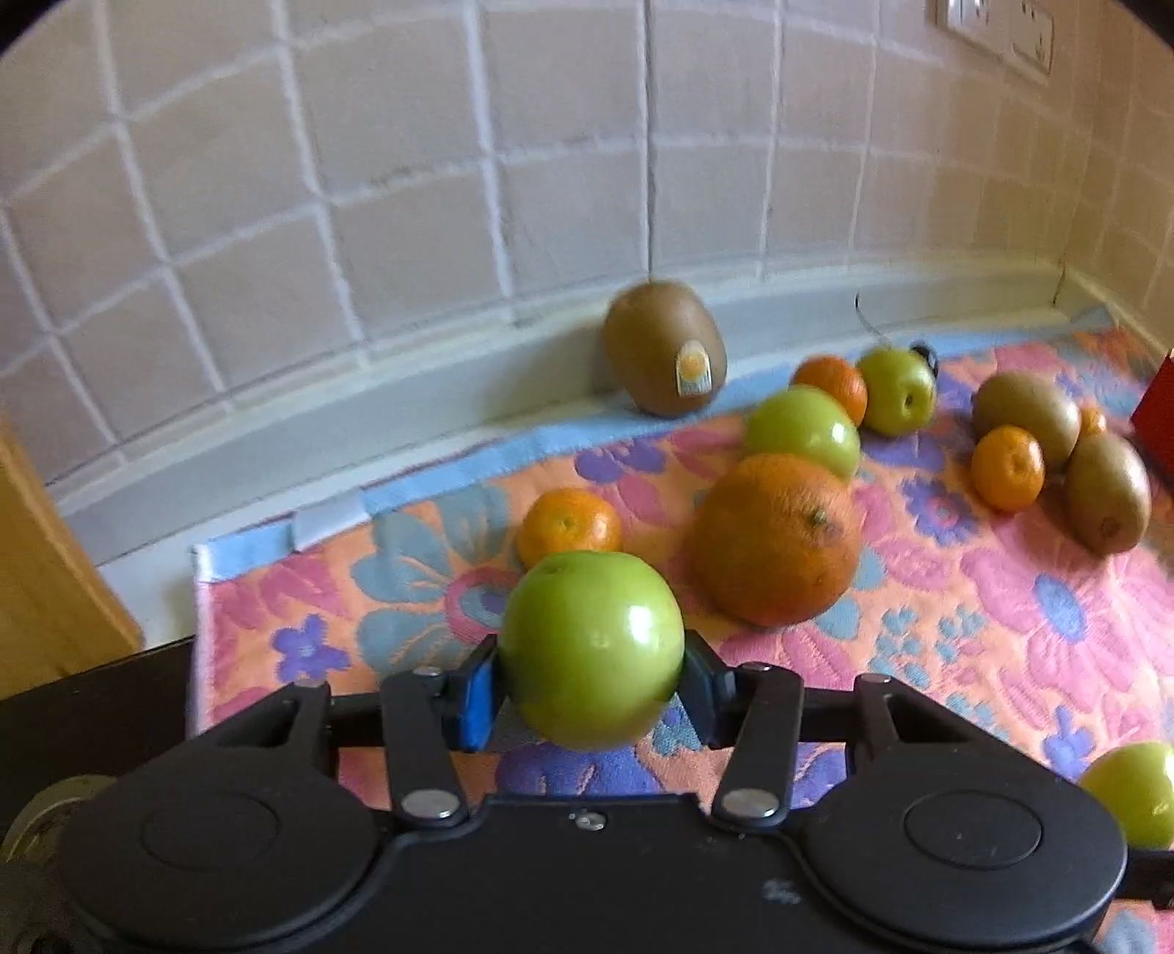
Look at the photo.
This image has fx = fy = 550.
(1) If a ripple spread out evenly in all directions from the camera, which object would it pass first, the small mandarin at <569, 525> or the green apple?
A) the green apple B) the small mandarin
Solution: A) the green apple
(2) Is it false that the small mandarin at <569, 525> is closer to the camera than the green apple?
A) yes B) no
Solution: A) yes
